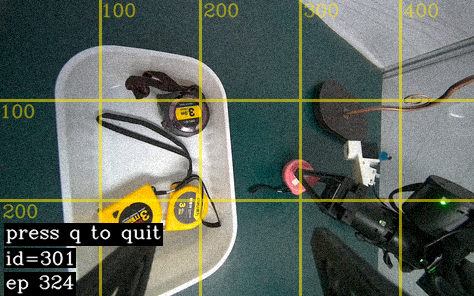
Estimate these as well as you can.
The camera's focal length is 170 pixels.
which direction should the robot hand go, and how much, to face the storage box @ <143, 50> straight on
Left: 0.093 m, up: 0.091 m.
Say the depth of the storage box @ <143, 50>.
0.170 m.
